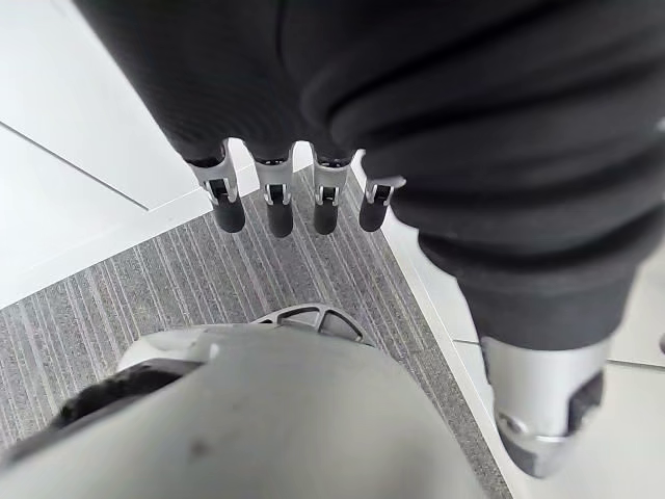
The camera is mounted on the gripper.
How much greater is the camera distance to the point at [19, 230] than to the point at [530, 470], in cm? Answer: 30.4 cm
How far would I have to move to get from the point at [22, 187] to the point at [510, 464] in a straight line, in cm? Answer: 82.4 cm
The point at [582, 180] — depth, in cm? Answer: 5.6 cm
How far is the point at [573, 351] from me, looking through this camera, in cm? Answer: 8.1 cm
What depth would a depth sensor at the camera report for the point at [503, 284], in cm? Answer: 7.3 cm
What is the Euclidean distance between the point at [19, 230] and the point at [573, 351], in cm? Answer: 60.5 cm
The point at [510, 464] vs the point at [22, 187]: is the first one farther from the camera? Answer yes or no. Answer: Yes
